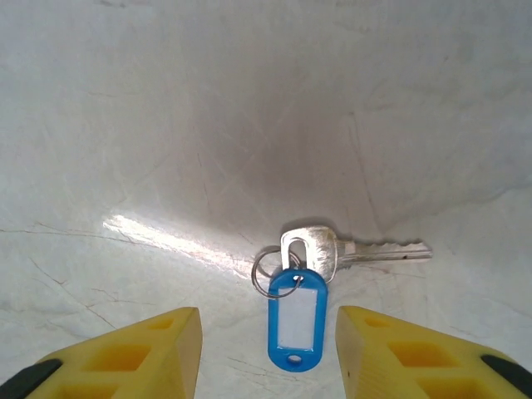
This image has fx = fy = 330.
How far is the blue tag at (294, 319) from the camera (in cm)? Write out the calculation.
Actual span ≈ 2.2 cm
Endpoints: (268, 319), (324, 321)
Apparent span = √((324 − 268)² + (321 − 319)²) = 56 px
Distance from the camera = focal length × actual span / apparent span = 330 × 2.2 / 56 = 13.0 cm
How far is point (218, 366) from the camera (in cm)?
14.1
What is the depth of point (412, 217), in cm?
11.2
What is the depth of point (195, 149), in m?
0.111
